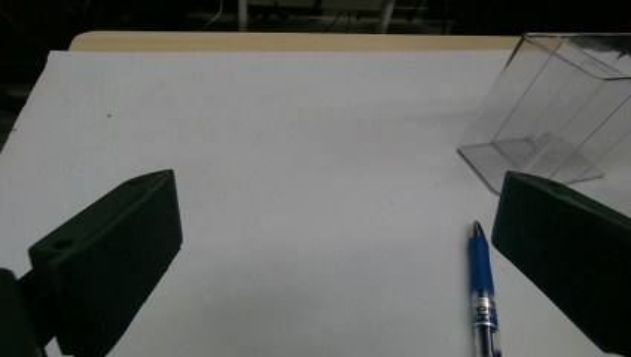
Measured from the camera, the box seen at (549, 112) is 0.204 m away.
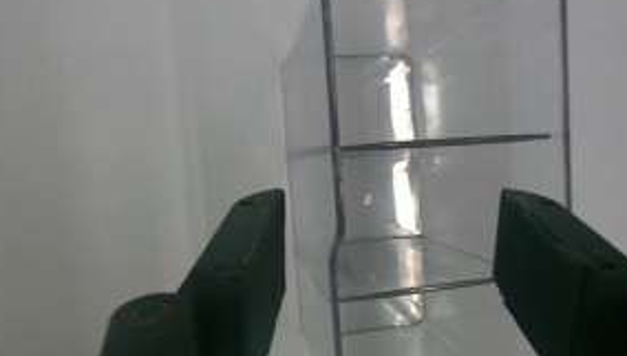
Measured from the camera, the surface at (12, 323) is 0.191 m away.
